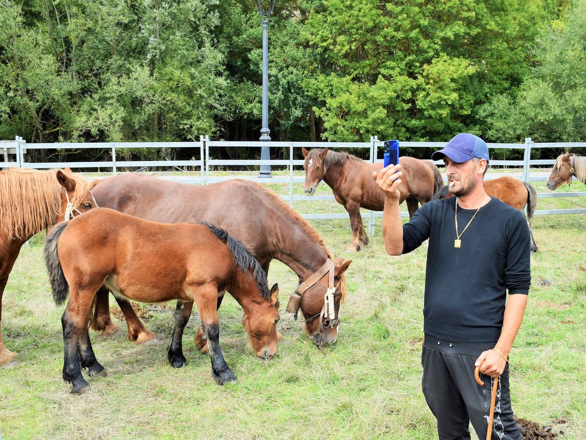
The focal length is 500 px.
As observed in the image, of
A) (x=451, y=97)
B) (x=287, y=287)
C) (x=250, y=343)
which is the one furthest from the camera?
(x=451, y=97)

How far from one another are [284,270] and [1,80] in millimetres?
16331

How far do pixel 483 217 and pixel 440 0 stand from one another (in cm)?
2214

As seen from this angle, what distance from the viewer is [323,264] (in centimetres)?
504

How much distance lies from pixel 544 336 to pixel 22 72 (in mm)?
19267

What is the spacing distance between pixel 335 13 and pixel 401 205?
13.4 m

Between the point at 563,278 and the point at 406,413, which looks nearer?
the point at 406,413

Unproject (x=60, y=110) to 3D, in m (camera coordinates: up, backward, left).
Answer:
(4.37, -19.57, 9.26)

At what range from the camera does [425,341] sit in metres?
2.62

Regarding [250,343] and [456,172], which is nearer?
[456,172]

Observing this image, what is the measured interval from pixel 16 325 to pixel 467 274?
5.26m

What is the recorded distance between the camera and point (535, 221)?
41.8 feet

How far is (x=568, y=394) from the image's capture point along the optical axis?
4.01 metres

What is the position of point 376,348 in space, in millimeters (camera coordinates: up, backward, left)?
(-1308, -5060, -842)

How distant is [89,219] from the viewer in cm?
418

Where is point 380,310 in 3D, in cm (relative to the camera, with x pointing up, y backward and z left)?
(-110, -608, -107)

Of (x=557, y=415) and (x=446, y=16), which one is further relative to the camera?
(x=446, y=16)

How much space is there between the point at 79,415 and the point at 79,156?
21.1 m

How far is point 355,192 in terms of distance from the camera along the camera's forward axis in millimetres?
9702

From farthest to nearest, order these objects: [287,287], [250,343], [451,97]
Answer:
[451,97]
[287,287]
[250,343]

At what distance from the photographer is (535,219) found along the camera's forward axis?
1293cm

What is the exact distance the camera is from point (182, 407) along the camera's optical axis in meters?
3.94

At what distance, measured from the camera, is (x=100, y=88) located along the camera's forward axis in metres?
20.3
